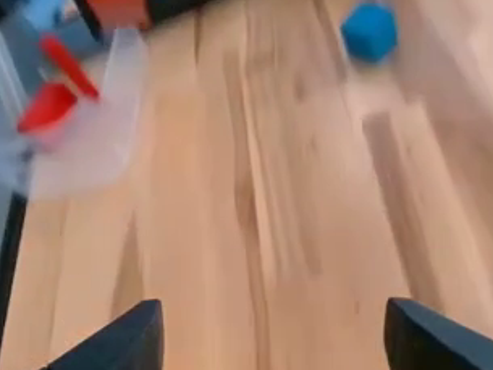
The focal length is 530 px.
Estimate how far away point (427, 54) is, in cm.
39.4
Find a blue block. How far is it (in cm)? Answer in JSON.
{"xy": [369, 34], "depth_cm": 38.9}
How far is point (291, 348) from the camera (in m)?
0.321
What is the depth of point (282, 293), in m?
0.343
